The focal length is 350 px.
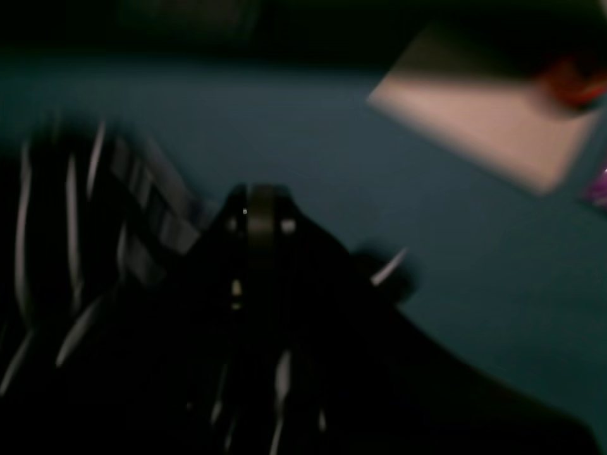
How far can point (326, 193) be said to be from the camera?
0.815 feet

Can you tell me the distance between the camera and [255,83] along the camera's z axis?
0.893 ft

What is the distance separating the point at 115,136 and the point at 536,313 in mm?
312

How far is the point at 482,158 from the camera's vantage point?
268mm

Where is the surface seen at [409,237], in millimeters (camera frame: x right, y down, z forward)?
(71, 7, 243)

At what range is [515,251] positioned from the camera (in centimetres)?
24.7

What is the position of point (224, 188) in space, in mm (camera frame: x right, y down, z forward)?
(-56, -28, 241)

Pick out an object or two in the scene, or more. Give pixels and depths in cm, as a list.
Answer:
- paper sheet [483,126]: 27.7 cm

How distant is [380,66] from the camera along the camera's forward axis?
28.8cm

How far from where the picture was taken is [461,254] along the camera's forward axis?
243mm

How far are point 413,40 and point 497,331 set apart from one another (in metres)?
0.23

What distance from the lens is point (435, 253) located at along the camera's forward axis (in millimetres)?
241

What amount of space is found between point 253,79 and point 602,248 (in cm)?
27.5

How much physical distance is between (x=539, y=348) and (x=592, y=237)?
89 millimetres

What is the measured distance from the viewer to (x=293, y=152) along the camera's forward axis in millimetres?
257
